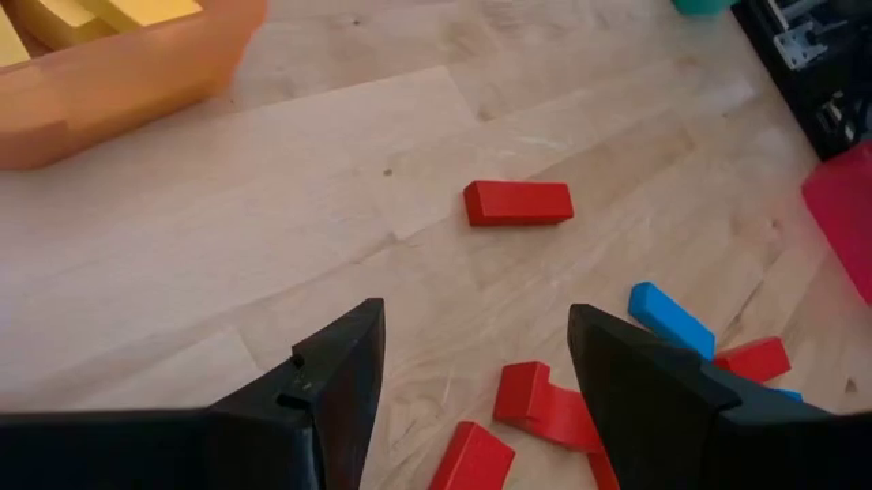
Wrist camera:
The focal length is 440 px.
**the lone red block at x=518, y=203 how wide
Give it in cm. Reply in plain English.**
That'd be about 2.8 cm.

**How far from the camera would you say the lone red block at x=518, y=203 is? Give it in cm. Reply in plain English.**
27.5 cm from the camera.

